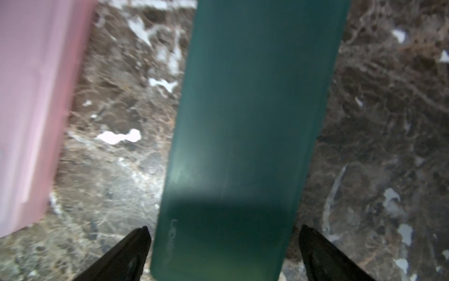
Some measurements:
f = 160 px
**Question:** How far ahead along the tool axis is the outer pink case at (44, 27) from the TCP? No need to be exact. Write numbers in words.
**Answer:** five centimetres

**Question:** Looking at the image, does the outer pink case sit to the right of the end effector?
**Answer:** no

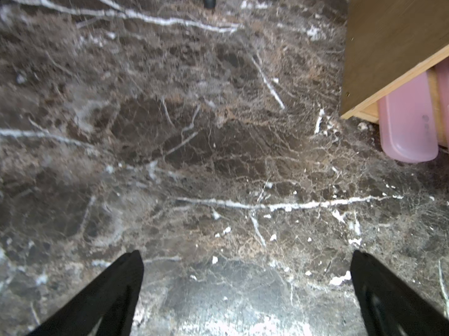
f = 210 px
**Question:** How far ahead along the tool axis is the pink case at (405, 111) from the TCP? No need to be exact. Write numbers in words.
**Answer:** twenty centimetres

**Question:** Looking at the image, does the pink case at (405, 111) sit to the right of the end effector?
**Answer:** yes

